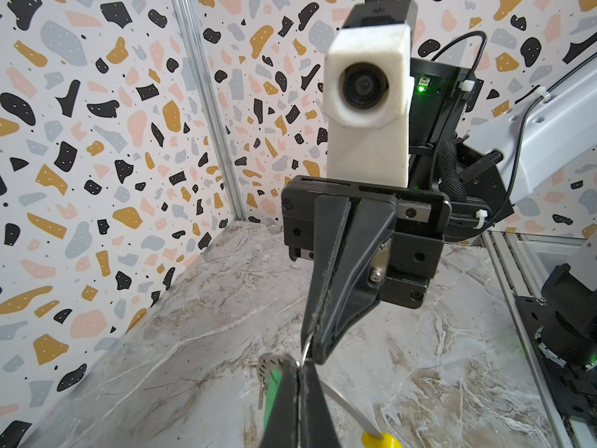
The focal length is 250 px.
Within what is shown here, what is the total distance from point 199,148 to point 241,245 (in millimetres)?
280

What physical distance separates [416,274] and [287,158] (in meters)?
0.63

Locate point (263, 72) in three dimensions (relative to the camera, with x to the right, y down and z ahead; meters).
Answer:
(-0.088, -0.355, 0.649)

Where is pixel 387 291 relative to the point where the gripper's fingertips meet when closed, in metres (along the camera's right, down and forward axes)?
(0.060, -0.014, 0.071)

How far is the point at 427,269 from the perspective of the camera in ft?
0.50

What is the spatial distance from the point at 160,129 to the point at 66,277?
346 millimetres

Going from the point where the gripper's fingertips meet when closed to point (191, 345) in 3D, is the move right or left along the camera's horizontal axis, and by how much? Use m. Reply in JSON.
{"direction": "left", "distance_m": 0.207}

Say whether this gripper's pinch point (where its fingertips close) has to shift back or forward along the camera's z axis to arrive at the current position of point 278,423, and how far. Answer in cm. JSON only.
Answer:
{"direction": "back", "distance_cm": 2.8}

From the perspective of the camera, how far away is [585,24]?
1.469 feet

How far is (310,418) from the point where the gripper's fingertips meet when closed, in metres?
0.03

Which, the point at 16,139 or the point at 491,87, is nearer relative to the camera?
the point at 16,139

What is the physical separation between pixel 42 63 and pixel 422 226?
0.58 m

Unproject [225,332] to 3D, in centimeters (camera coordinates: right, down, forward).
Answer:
(-14.6, 20.4, 49.1)

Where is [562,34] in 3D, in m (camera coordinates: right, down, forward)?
(0.464, -0.310, 0.461)

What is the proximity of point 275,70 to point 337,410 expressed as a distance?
26.88 inches

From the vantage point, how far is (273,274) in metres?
0.61

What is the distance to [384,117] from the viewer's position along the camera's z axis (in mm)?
121

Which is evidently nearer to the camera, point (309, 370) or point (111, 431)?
point (309, 370)

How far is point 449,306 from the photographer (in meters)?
0.48

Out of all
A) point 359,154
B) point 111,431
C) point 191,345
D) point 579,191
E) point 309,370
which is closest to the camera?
point 309,370

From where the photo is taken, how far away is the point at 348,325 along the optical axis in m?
0.13

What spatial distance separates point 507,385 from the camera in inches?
14.33

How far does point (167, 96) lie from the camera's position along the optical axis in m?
0.61

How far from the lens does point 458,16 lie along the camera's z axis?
49.2cm

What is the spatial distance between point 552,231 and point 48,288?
105.5 cm

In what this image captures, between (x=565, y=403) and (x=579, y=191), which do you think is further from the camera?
(x=579, y=191)

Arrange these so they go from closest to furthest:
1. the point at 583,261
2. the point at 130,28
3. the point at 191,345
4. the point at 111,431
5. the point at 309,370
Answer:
the point at 309,370 → the point at 583,261 → the point at 111,431 → the point at 191,345 → the point at 130,28
